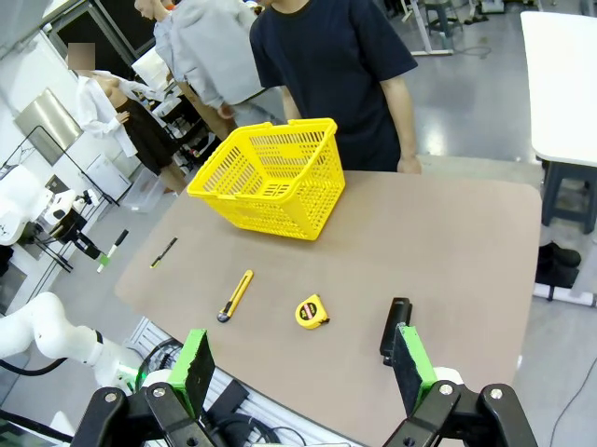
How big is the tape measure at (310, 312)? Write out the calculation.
Real span ≈ 5.8 cm
Opposite edges: (297, 319), (323, 307)
Span in the image = √((323 − 297)² + (319 − 307)²) = 29 px
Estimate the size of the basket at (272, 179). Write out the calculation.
Real span ≈ 39.6 cm
Opposite edges: (188, 186), (344, 177)
Span in the image = √((344 − 188)² + (186 − 177)²) = 156 px
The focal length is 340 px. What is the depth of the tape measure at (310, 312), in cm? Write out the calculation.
Depth = focal length × real span ÷ span in the image = 340 × 5.8 ÷ 29 = 68.0 cm
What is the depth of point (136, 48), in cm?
366.8
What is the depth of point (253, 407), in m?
0.75
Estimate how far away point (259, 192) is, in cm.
100.1
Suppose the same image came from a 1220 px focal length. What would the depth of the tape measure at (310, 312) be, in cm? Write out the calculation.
Depth = focal length × real span ÷ span in the image = 1220 × 5.8 ÷ 29 = 244.0 cm
